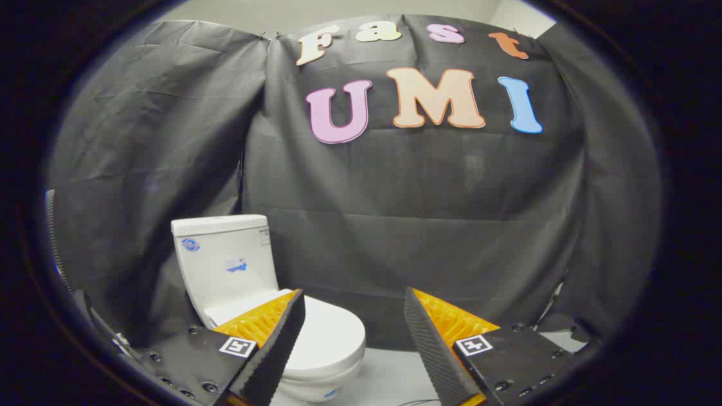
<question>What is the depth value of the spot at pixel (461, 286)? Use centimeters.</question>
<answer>67.0</answer>
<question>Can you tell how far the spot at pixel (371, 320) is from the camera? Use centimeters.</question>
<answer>76.0</answer>
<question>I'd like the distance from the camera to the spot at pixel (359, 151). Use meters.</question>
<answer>0.760</answer>
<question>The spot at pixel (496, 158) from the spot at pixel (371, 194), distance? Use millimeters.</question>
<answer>483</answer>
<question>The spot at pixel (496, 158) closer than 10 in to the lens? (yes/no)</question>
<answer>No.</answer>
